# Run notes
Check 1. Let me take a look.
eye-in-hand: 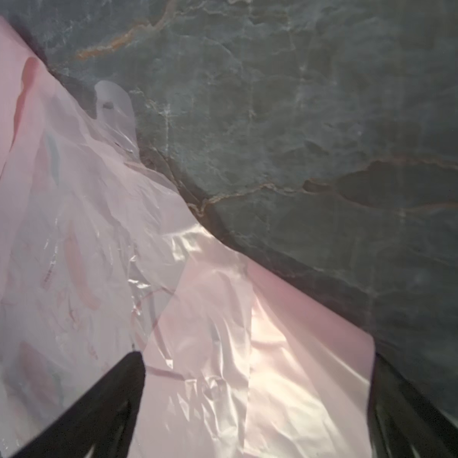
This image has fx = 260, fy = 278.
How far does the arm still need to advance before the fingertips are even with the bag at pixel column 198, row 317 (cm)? 4.0
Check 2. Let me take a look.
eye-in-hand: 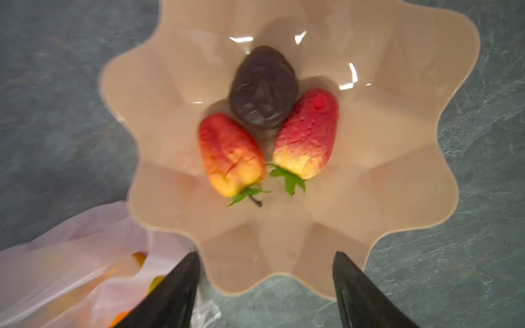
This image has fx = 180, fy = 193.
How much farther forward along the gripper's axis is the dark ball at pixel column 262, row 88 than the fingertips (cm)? 7.8
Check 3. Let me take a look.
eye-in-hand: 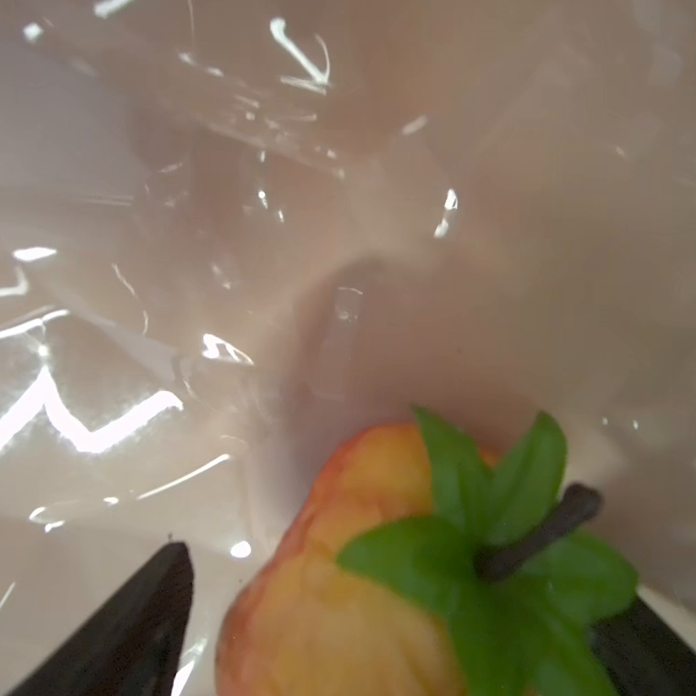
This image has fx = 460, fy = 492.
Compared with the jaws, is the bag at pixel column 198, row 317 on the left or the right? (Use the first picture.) left
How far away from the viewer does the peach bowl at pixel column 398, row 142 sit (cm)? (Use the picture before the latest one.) 14.7
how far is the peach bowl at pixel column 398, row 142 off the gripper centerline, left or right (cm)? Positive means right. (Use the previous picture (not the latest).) 10.8
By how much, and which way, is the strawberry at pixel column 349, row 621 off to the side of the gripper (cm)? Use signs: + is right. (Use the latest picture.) -0.3
